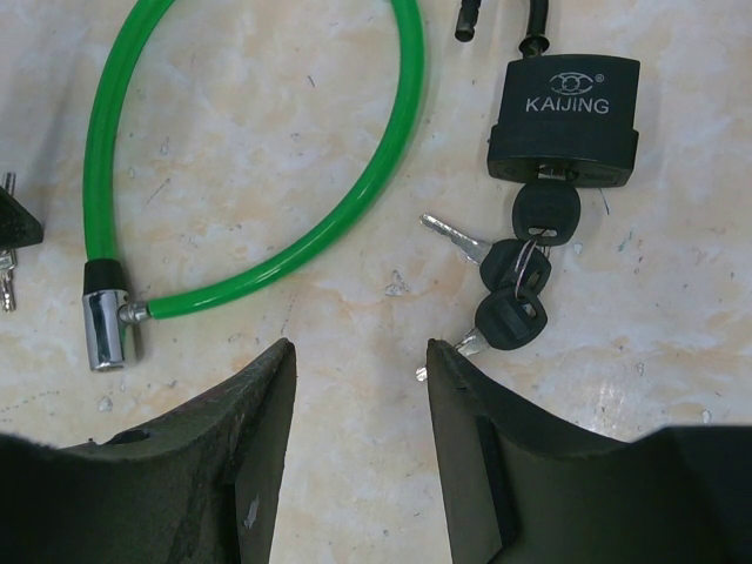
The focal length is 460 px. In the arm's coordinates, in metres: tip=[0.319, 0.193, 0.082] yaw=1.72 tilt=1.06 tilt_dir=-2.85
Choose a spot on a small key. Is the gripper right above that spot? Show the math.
Small key: pixel (499, 261)
Going straight down, the gripper lands at: (401, 353)
Offset right in the picture ≈ 0.045 m
Offset up in the picture ≈ 0.040 m
Picture right, in the arm's axes = (cos(yaw), sin(yaw)) = (cos(1.72), sin(1.72)) = (-0.149, 0.989)
Picture up, in the arm's axes = (-sin(yaw), cos(yaw)) = (-0.989, -0.149)
Move = offset right · picture right + offset up · picture up = 0.045 · (-0.149, 0.989) + 0.040 · (-0.989, -0.149) = (-0.046, 0.039) m
Goal = tip + move = (0.319, 0.193) + (-0.046, 0.039) = (0.273, 0.232) m
Length of the move = √((-0.046)² + 0.039²) = 0.060 m
Lined up (within 0.02 m)? 0.060 ≥ 0.02, so no
